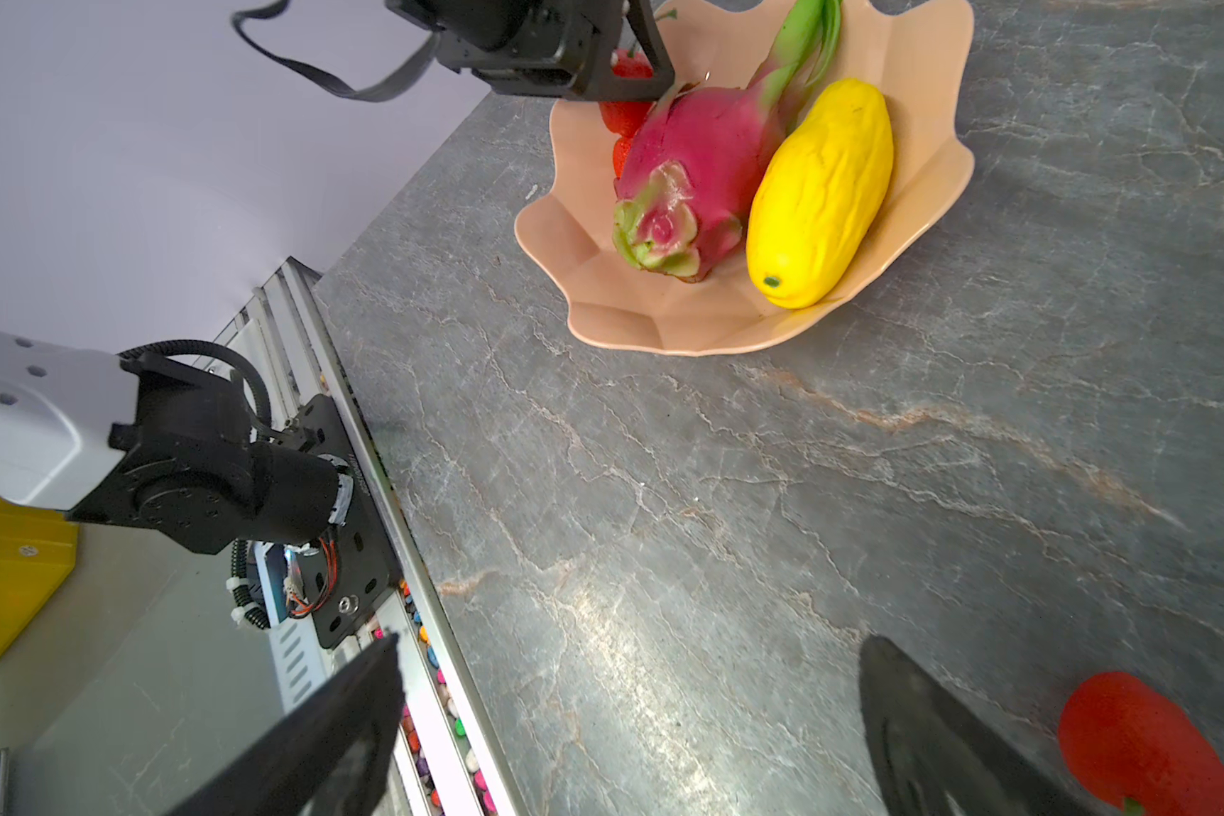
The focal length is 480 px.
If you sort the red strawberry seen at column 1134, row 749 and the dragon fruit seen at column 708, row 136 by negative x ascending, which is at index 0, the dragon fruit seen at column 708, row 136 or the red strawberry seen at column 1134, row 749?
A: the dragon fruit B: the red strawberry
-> B
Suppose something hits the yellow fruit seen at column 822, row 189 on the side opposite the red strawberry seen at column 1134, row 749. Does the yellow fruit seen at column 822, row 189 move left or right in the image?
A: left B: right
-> B
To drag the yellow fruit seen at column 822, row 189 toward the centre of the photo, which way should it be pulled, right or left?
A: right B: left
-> B
